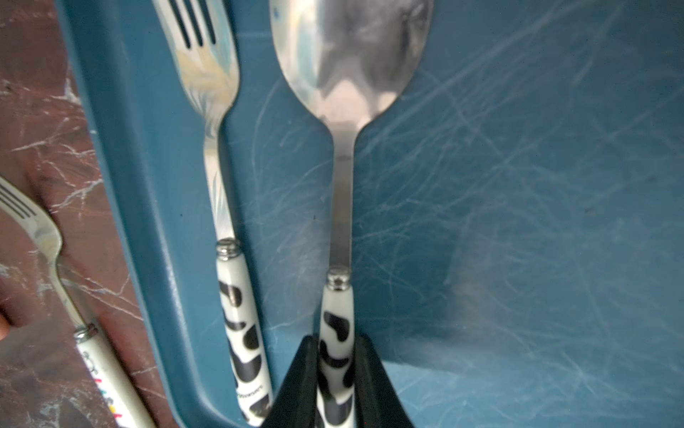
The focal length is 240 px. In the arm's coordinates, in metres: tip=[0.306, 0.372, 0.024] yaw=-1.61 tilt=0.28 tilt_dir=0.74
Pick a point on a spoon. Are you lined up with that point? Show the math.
Spoon: pixel (350, 46)
Where the gripper would land: (338, 348)
Gap right in the image ≈ 0.003 m
Gap up in the image ≈ 0.096 m
Image right, in the arm's axes = (cos(yaw), sin(yaw)) = (cos(-1.61), sin(-1.61)) = (-0.039, -0.999)
Image up, in the arm's axes = (-sin(yaw), cos(yaw)) = (0.999, -0.039)
Move = gap right * image right + gap up * image up = 0.003 * (-0.039, -0.999) + 0.096 * (0.999, -0.039) = (0.096, -0.007) m
New position = tip + move = (0.306, 0.372) + (0.096, -0.007) = (0.402, 0.365) m
Length of the move = sqrt(0.096^2 + (-0.007)^2) = 0.096 m
Lined up (within 0.02 m)? 0.096 >= 0.02, so no
